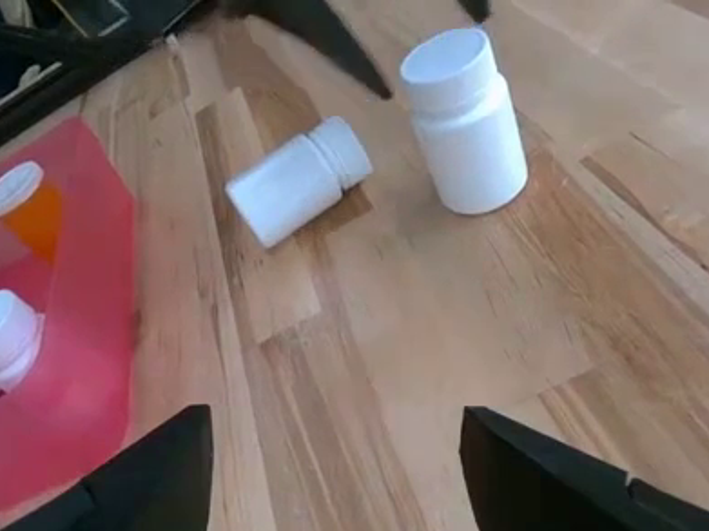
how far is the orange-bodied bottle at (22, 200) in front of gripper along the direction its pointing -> 27 centimetres ahead.
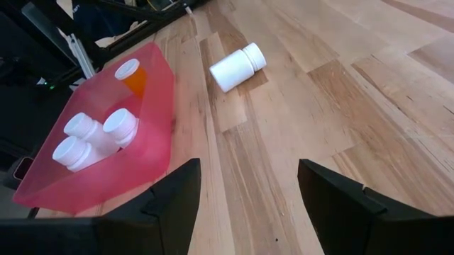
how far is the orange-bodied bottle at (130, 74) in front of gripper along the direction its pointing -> 28 centimetres ahead.
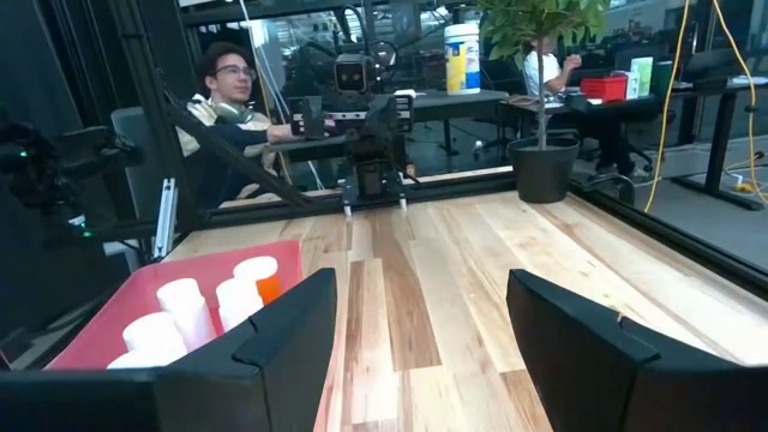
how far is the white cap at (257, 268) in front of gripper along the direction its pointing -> 27 centimetres ahead.
